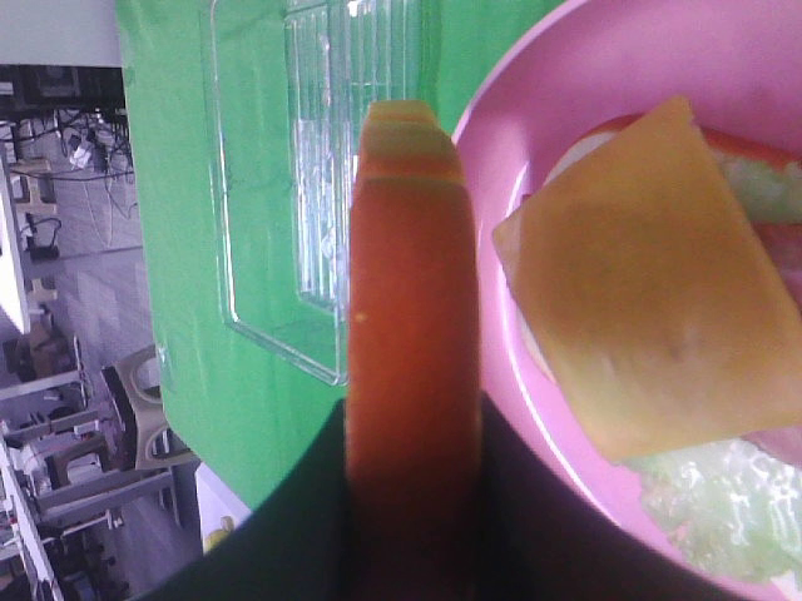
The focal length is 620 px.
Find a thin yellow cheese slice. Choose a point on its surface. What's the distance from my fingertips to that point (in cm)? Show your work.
Where the fingertips would meet: at (402, 440), depth ≈ 12.0 cm
Thin yellow cheese slice: at (661, 313), depth ≈ 17.3 cm
Forward = object depth - fingertip depth = 17.3 - 12.0 = 5.3 cm
Right of the fingertips ≈ 7.1 cm
Down from the fingertips ≈ -2.1 cm
Total distance = √(forward² + right² + down²) = √(5.3² + 7.1² + (-2.1)²) = 9.1 cm
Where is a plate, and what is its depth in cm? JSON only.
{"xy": [599, 61], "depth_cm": 20.3}
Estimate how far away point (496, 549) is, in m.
0.077
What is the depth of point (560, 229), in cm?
19.4
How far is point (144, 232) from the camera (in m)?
0.644
